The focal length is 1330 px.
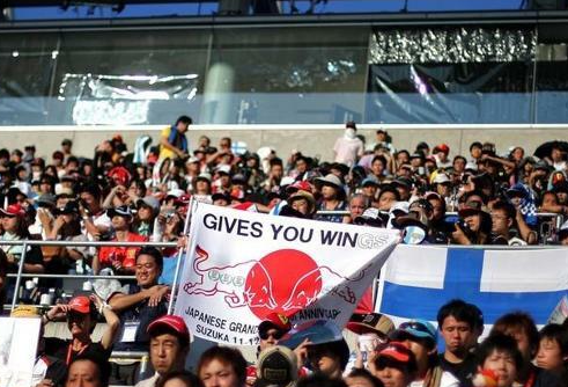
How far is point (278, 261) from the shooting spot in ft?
34.7

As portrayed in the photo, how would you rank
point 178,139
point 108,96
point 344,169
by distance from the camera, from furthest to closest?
point 108,96 > point 178,139 > point 344,169

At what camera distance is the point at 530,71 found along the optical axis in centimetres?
2290

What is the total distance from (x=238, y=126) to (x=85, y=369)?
16349mm

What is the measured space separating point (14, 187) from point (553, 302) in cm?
890

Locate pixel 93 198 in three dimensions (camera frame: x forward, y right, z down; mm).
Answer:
(15820, -2274, 60)

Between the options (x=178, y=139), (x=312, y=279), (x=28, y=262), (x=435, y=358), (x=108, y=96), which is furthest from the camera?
(x=108, y=96)

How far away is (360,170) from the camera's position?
18.3 meters

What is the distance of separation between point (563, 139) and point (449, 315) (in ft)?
45.3

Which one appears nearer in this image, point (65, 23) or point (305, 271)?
point (305, 271)

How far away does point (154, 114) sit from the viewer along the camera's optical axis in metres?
24.4

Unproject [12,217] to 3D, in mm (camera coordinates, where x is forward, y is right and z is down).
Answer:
(13366, -2745, 237)

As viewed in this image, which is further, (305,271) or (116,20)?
(116,20)

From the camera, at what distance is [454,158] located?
19743 mm

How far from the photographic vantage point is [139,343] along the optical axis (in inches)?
419

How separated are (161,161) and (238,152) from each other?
321 cm

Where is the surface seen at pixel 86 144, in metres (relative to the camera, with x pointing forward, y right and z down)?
(24.32, -3.62, -0.90)

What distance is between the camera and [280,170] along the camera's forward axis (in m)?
18.3

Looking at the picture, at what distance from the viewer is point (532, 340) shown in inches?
329

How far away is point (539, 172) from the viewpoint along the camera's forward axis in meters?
17.0

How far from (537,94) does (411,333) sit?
48.5 feet

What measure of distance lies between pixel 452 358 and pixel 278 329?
1535mm

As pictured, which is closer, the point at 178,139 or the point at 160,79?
the point at 178,139
